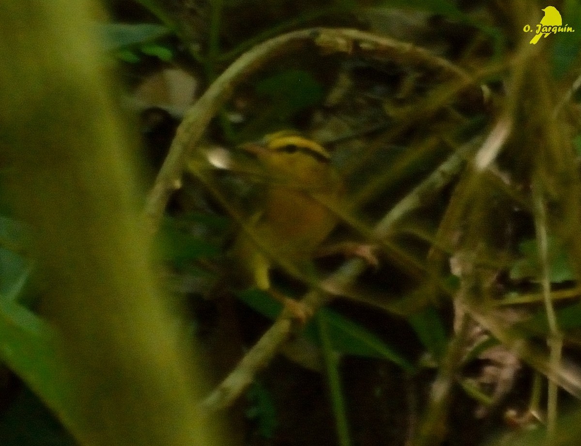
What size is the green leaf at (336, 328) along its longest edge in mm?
87 mm

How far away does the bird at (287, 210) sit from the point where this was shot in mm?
645 mm

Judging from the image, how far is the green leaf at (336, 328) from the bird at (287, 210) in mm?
91 mm

